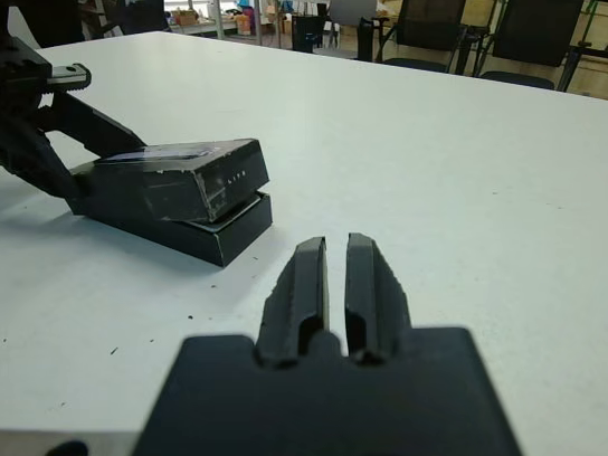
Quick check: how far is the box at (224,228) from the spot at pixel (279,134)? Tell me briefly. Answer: About 0.18 meters.
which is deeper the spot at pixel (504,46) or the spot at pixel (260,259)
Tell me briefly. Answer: the spot at pixel (504,46)
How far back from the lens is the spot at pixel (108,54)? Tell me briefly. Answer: The depth is 0.61 meters.
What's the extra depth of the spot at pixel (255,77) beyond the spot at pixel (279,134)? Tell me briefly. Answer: That's about 0.17 meters.
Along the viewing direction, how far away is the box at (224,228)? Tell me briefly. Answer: Roughly 0.17 meters from the viewpoint.
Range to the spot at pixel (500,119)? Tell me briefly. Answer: 0.38 meters from the camera.
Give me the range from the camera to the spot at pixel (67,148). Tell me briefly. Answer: About 0.31 meters.
